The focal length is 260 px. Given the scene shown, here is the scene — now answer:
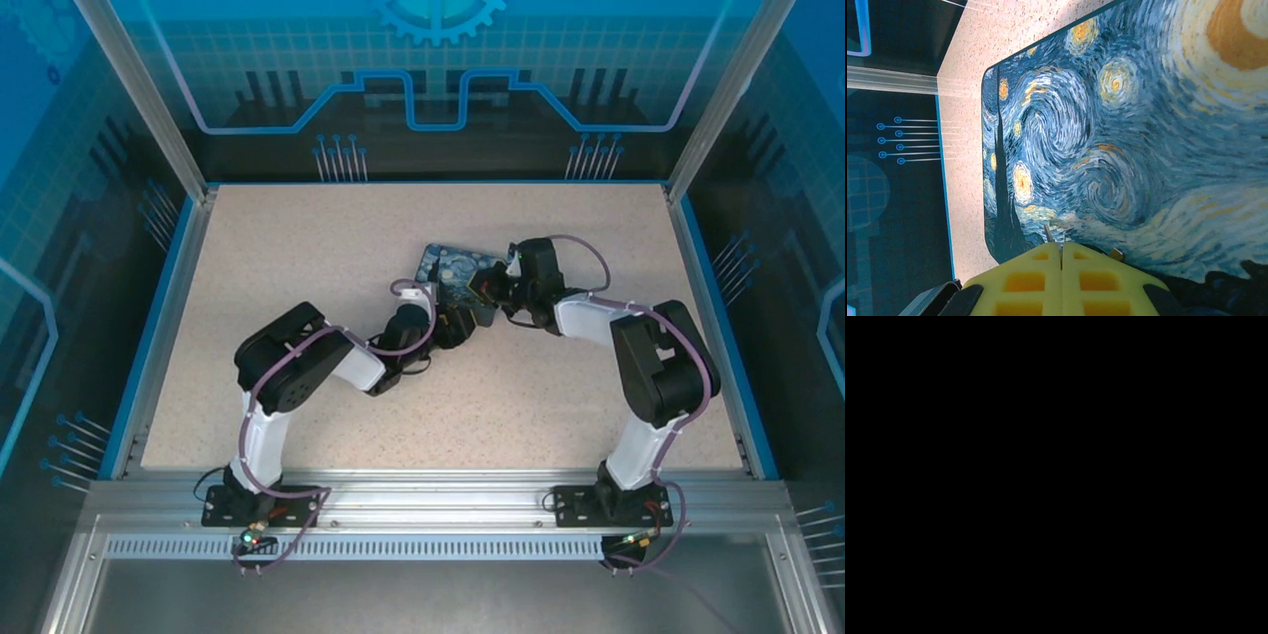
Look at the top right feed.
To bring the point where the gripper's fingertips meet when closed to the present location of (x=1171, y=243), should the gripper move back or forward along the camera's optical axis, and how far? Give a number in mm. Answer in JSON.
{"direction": "back", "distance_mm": 28}

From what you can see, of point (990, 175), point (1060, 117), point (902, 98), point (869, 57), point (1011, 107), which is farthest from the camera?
point (902, 98)

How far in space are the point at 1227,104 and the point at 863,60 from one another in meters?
0.769

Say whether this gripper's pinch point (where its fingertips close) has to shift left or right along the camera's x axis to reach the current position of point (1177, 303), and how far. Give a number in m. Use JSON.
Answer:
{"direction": "right", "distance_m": 0.024}

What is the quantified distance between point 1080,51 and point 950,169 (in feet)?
1.861

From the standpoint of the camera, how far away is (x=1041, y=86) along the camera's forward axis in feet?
0.363

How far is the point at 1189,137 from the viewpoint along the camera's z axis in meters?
0.061

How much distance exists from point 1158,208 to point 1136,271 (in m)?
0.018

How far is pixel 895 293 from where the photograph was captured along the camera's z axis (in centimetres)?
61.8

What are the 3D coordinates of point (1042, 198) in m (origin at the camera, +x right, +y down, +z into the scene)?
(-0.007, 0.017, 0.115)

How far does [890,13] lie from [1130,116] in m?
0.578

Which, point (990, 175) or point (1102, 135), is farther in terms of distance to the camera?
point (990, 175)

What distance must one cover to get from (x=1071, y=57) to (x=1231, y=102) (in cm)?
5.6

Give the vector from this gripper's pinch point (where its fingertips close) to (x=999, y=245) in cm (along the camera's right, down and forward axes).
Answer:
(-3.8, 1.8, 6.7)

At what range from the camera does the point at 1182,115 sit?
0.201 ft

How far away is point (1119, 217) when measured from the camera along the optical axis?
80mm

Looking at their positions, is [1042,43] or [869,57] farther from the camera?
[869,57]

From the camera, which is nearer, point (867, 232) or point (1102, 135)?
point (1102, 135)

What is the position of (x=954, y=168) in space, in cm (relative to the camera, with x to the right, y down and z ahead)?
(-23.1, 1.7, 56.7)

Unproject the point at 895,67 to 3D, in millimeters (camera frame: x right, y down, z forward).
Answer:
(-414, -236, 647)

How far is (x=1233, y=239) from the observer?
0.178 ft

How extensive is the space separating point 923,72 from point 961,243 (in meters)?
0.466

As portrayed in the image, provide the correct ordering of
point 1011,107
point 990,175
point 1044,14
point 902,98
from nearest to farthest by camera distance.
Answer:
point 1011,107
point 990,175
point 1044,14
point 902,98

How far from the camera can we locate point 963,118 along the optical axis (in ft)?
1.588

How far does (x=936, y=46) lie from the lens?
1.916 feet

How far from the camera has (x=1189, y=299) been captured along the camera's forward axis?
6.2cm

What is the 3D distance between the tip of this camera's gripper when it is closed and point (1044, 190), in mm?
31
